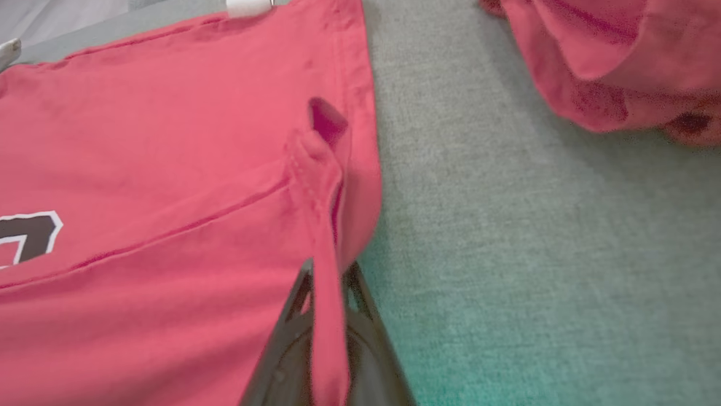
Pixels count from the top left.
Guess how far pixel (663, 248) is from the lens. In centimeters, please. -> 11.9 cm
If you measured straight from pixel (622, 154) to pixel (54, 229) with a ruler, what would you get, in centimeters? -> 22.6 cm
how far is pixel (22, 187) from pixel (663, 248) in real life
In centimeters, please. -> 26.6 cm
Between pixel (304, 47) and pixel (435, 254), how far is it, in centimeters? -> 12.9 cm
